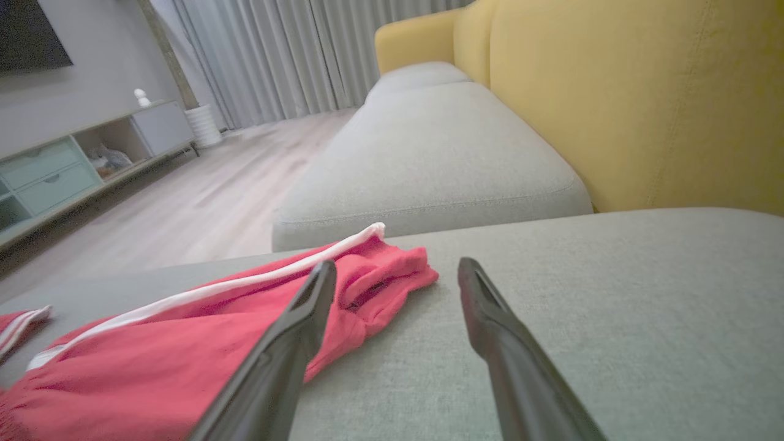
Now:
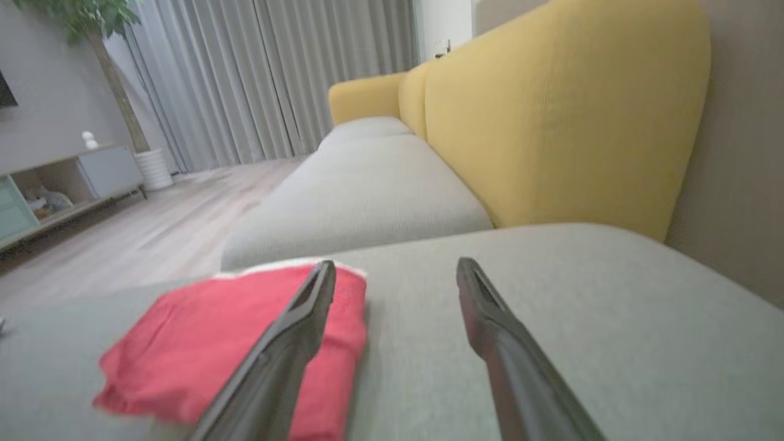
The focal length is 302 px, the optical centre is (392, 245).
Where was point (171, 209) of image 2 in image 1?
[222, 167]
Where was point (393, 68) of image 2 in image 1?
[446, 5]
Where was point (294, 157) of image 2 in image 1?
[339, 110]
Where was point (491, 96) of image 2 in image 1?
[604, 28]
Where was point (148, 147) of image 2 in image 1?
[197, 103]
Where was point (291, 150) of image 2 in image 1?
[336, 104]
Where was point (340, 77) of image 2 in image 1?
[387, 18]
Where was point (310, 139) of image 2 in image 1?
[355, 91]
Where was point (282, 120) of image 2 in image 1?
[326, 70]
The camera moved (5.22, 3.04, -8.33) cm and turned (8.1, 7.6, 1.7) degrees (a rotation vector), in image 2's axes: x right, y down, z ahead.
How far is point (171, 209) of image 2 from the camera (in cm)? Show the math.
In image 1: (222, 167)
Lens distortion: small
Without the rotation = (222, 167) rotated by (-8.1, -7.6, -1.7) degrees = (168, 212)
Parallax in x = 168 - 171 = -3 px, too small to triangulate
Estimated depth ~ 216.2 cm
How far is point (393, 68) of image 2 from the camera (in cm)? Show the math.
In image 1: (446, 5)
Lens distortion: small
Without the rotation = (446, 5) rotated by (-8.1, -7.6, -1.7) degrees = (396, 70)
Parallax in x = 396 - 393 = 3 px, too small to triangulate
Estimated depth ~ 319.3 cm
